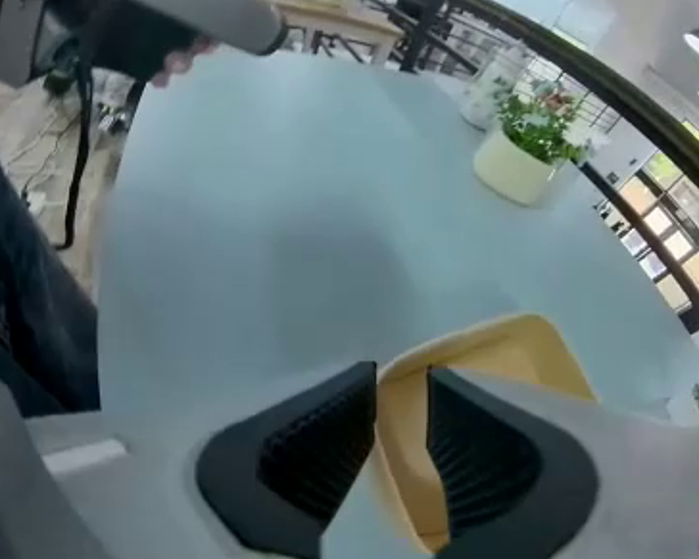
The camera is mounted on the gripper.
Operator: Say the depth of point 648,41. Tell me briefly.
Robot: Roughly 220.4 cm from the viewpoint.
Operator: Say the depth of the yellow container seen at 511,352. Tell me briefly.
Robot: Roughly 20.4 cm from the viewpoint.
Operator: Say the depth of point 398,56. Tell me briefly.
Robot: Roughly 108.9 cm from the viewpoint.
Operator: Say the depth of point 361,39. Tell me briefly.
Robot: Roughly 89.4 cm from the viewpoint.
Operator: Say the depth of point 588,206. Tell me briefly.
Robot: Roughly 48.9 cm from the viewpoint.
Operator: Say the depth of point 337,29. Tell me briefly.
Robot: Roughly 83.8 cm from the viewpoint.
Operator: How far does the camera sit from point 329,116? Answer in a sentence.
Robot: I'd say 39.4 cm.
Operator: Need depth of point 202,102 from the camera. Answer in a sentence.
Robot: It's roughly 33.6 cm from the lens.
